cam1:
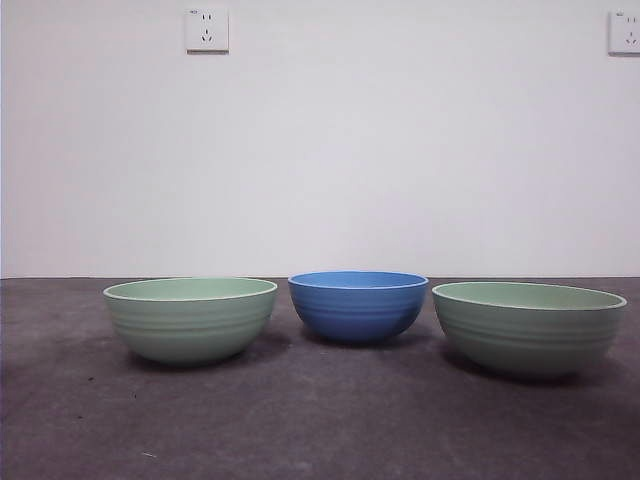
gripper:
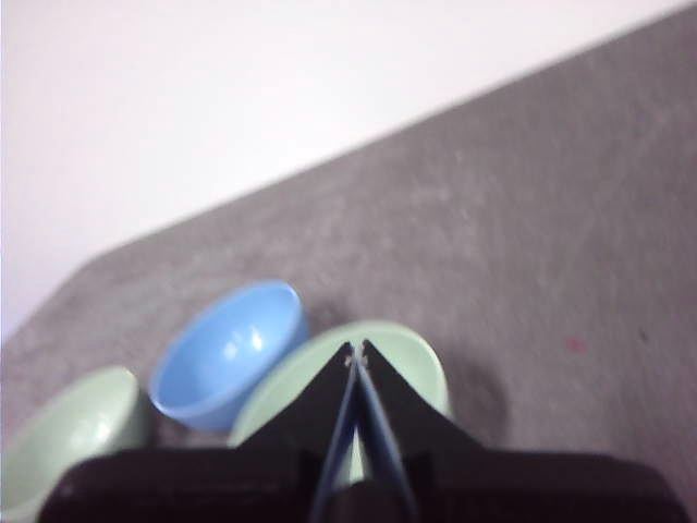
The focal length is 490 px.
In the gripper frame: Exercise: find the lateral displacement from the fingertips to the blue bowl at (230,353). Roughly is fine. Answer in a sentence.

The arm's lateral step to align the jaws with the blue bowl at (230,353) is 12 centimeters left.

